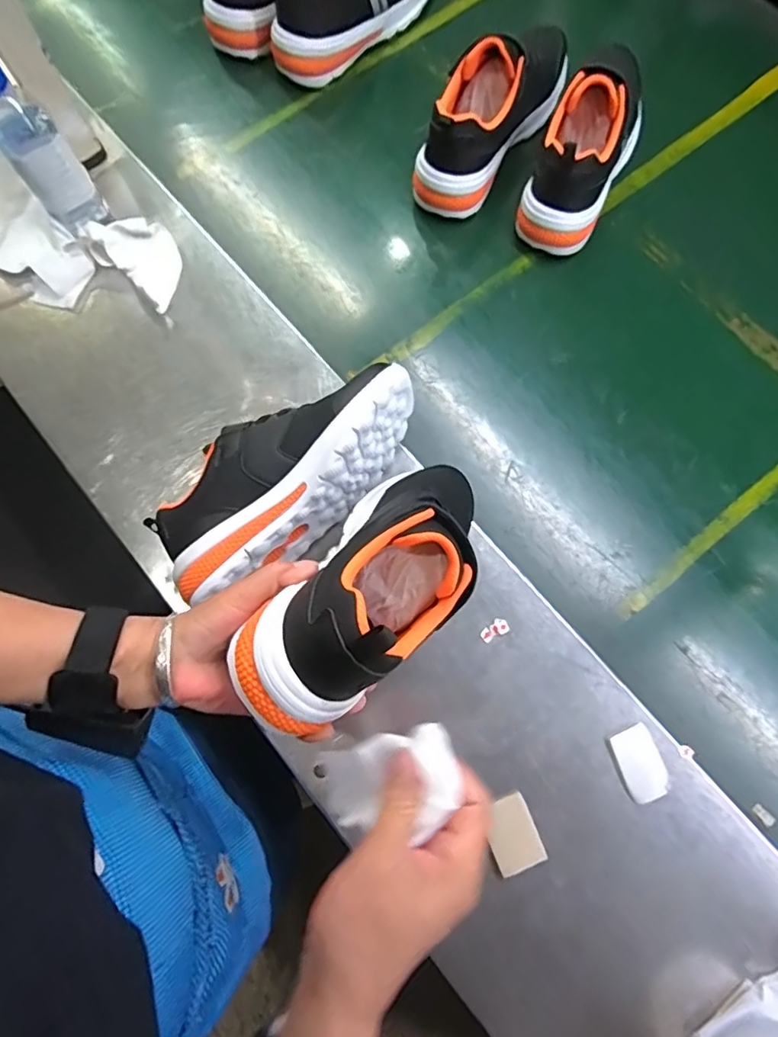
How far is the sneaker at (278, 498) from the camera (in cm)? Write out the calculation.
Edge pixels: (144, 525), (414, 408)
Physical span parallel to the image plane ≈ 25.9 cm
Span in pixels = √((414 − 144)² + (525 − 408)²) = 294 px
Focal length ≈ 550 px
Distance = focal length × physical span ÷ span in pixels = 550 × 25.9 ÷ 294 = 48.5 cm
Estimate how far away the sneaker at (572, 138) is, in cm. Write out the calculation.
Edge pixels: (633, 54), (534, 249)
Physical span parallel to the image plane ≈ 23.6 cm
Span in pixels = √((633 − 534)² + (249 − 54)²) = 219 px
Distance = focal length × physical span ÷ span in pixels = 550 × 23.6 ÷ 219 = 59.3 cm
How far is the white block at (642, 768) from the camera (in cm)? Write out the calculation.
Edge pixels: (624, 730), (655, 800)
Physical span parallel to the image plane ≈ 6.6 cm
Span in pixels = √((655 − 624)² + (800 − 730)²) = 77 px
Distance = focal length × physical span ÷ span in pixels = 550 × 6.6 ÷ 77 = 47.1 cm
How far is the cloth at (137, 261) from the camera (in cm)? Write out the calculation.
Edge pixels: (85, 226), (173, 298)
Physical span parallel to the image plane ≈ 12.3 cm
Span in pixels = √((173 − 85)² + (298 − 226)²) = 114 px
Distance = focal length × physical span ÷ span in pixels = 550 × 12.3 ÷ 114 = 59.3 cm
